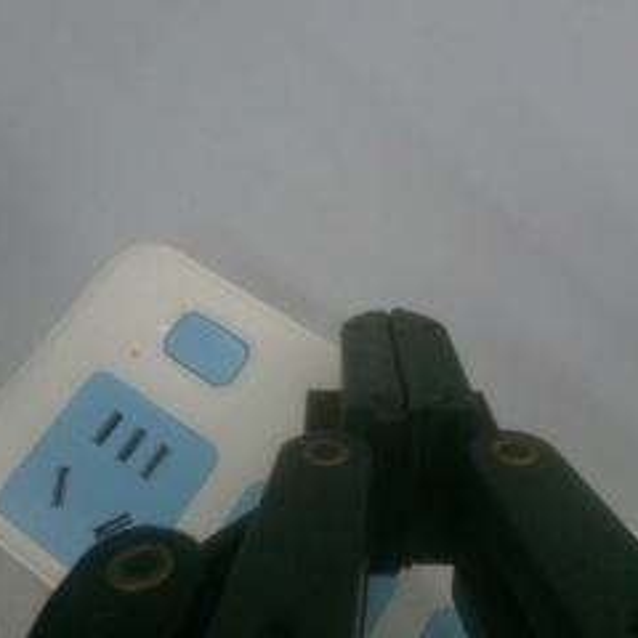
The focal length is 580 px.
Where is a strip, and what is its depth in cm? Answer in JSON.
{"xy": [102, 437], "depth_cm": 12.0}
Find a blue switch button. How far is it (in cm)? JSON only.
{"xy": [208, 349], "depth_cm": 12.5}
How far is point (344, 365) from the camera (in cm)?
8.8
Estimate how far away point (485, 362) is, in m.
0.153
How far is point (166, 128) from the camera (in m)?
0.178
